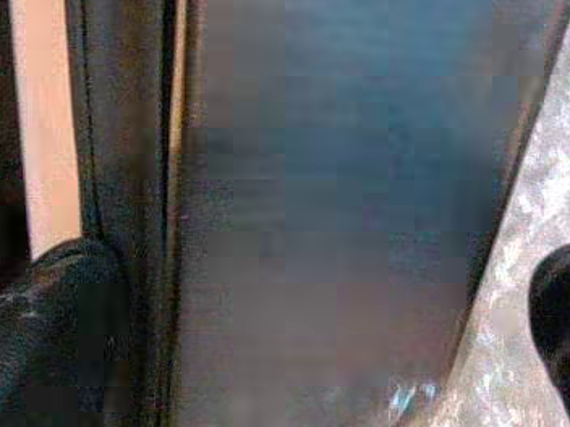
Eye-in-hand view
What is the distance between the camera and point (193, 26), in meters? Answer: 0.081
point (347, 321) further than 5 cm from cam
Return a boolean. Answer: true
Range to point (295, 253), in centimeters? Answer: 9.4
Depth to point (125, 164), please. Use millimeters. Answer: 90
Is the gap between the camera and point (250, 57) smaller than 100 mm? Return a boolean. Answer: true
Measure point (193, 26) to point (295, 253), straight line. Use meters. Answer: 0.034
